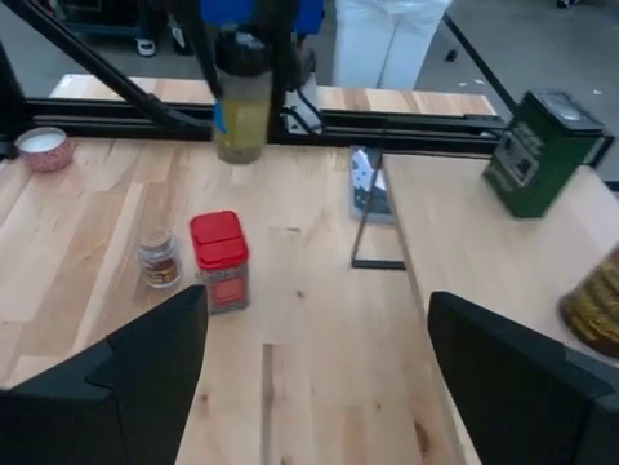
Q1. I'd like to know the width of the small pink-rimmed dish at (43, 144). Report lengths in inches. No need to be exact. Just the number.
A1. 2

Q2. Does the width of the small jar at (157, 252) exceed 0.6 inches? Return a boolean.
A2. True

Q3. Is the lid at (241, 45) small enough across to fit a 3.5 inches opening? Return a boolean.
A3. True

